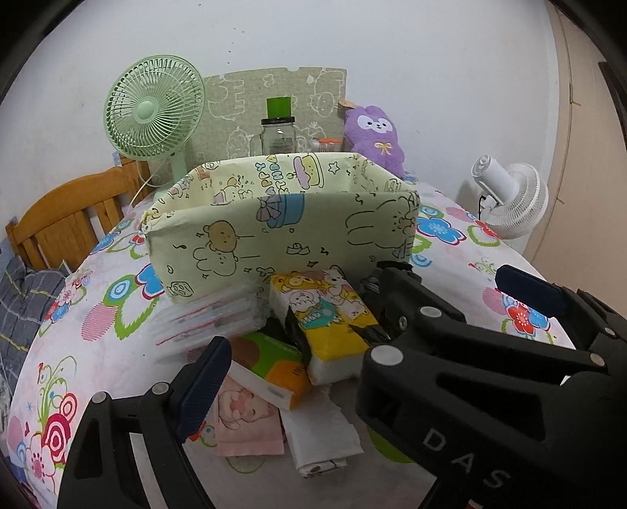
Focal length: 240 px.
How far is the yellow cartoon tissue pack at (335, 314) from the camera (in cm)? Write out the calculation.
Physical size ≈ 4.7 cm
Opposite edges: (291, 338), (361, 300)
Apparent size = √((361 − 291)² + (338 − 300)²) = 80 px
Depth = focal length × physical size ÷ apparent size = 240 × 4.7 ÷ 80 = 14.1 cm
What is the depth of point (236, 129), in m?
0.520
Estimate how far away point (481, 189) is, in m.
0.742
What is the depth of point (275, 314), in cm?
15.0
